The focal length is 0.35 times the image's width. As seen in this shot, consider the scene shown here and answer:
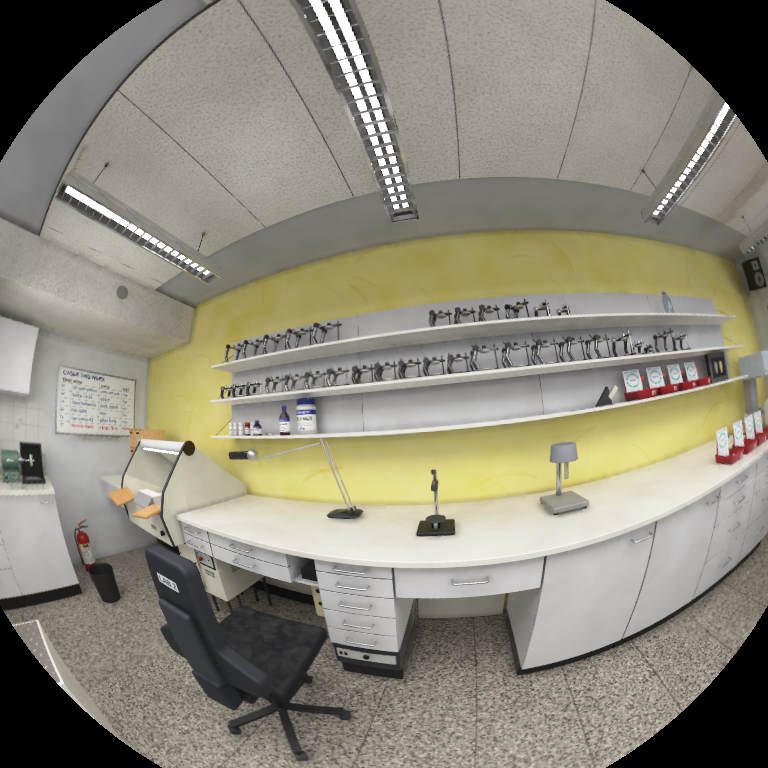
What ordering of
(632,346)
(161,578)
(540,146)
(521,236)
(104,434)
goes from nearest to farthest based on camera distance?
(161,578)
(540,146)
(632,346)
(521,236)
(104,434)

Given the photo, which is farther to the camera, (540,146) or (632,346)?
(632,346)

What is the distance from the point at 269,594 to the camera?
1548mm

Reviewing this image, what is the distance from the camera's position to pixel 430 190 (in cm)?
124.5

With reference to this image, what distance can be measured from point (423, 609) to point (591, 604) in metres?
1.103

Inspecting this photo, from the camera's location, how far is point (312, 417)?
1.589 m

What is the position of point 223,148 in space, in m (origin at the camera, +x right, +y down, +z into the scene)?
(-0.744, -1.092, 0.729)

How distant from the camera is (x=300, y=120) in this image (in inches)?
27.59

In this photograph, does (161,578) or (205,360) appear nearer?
(161,578)

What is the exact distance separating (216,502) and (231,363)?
97.3 centimetres

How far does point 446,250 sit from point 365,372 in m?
1.017

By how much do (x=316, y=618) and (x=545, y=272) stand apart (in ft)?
9.379

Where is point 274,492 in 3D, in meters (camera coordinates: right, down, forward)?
(-0.795, 0.787, 1.720)

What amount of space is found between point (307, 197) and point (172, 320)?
1786 mm

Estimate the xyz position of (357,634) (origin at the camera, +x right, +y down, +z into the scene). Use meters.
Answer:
(-0.117, 1.103, 0.806)

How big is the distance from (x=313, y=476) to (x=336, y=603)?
0.912 metres

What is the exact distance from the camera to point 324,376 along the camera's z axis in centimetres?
158.1

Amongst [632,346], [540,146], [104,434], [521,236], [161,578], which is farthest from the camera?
[104,434]

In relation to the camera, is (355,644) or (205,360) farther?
(205,360)

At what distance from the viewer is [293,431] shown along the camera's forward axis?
172.0cm

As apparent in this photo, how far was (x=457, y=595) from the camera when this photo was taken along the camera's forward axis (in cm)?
75.4

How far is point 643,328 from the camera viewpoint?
48.17 inches

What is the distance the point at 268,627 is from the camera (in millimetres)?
666
